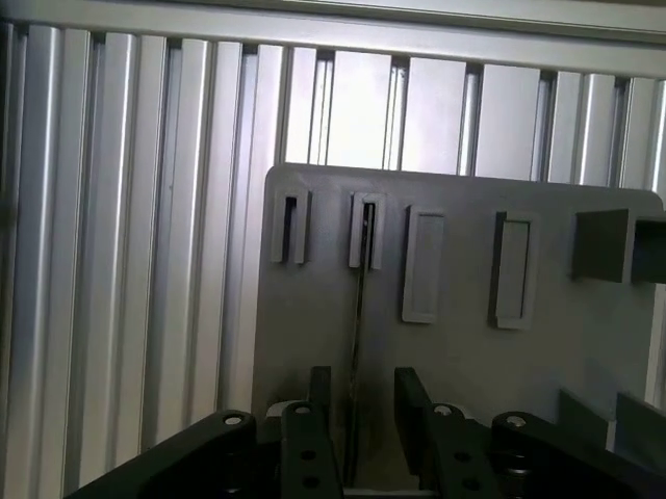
So how far is the plate near column 458, row 344 from point column 313, row 266?
3.4 in

does the plate near column 458, row 344 sit further than 20 in away from the lens
no

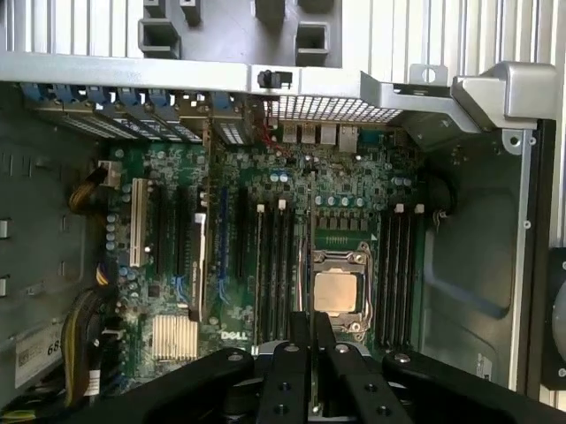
So how far is the motherboard near column 239, row 266 from the CPU socket near column 340, row 292?
4.1 in

does point column 84, row 261 sit further than 17 in away from the lens
no

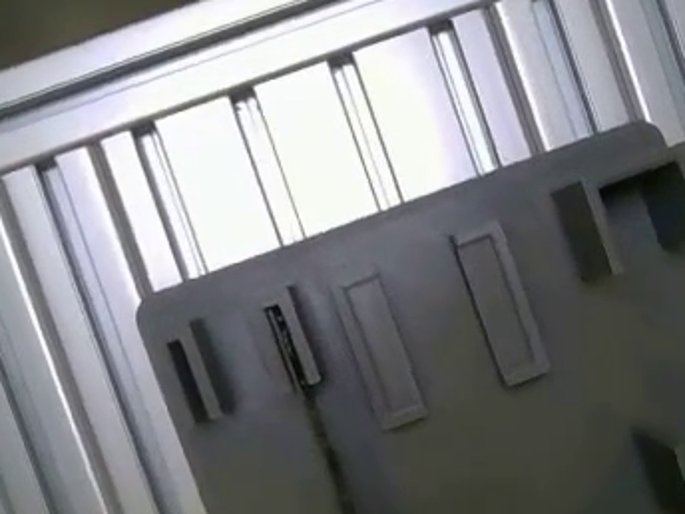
So how far is the flat grey slotted fixture near column 518, row 467 from point column 70, row 38?
43.0 in

does point column 70, row 38 sit further than 32 in away from the lens
yes

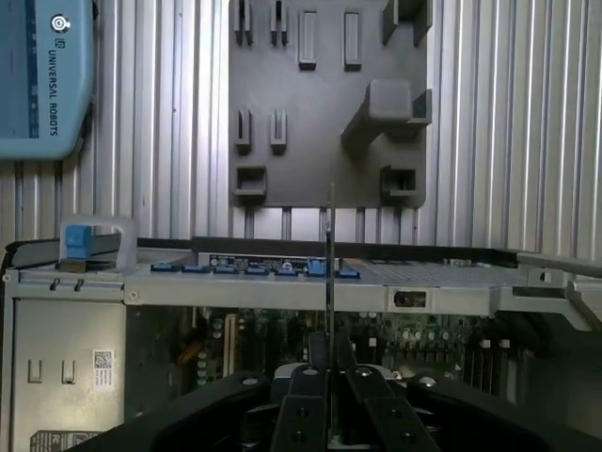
So how far is point column 582, row 284 from point column 519, row 379?
7.1 in

does point column 229, row 338 sit further than 30 in away from the lens
no

